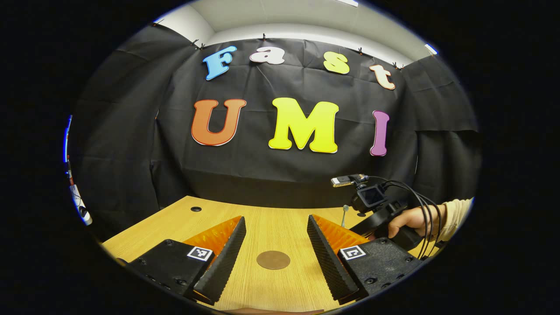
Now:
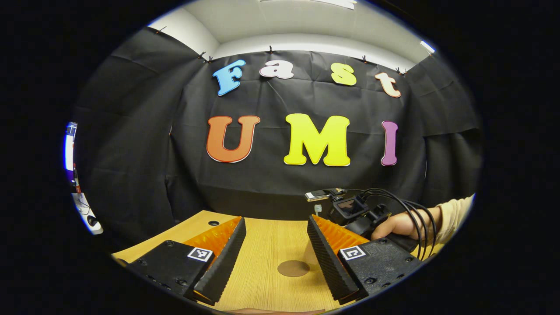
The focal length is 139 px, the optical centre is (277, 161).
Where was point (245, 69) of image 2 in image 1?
[235, 55]
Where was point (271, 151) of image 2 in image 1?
[256, 135]
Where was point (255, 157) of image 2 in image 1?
[239, 140]
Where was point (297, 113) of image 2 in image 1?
[284, 97]
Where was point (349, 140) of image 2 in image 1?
[338, 127]
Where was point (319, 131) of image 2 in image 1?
[306, 116]
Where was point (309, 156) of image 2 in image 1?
[295, 141]
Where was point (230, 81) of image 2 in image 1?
[219, 66]
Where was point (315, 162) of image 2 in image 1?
[300, 147]
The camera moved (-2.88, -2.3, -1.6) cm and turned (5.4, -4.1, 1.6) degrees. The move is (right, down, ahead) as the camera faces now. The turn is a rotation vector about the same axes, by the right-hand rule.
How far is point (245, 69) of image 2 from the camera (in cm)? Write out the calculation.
In image 1: (235, 55)
Lens distortion: too large to triangulate
Estimated depth ≈ 72.9 cm
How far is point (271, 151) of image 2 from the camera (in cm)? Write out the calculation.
In image 1: (256, 135)
Lens distortion: small
Corrected for the turn = (256, 135) rotated by (-5.4, 4.1, -1.6) degrees = (266, 149)
Disparity in x = 266 - 271 = -5 px, too small to triangulate
Estimated depth ≈ 69.3 cm
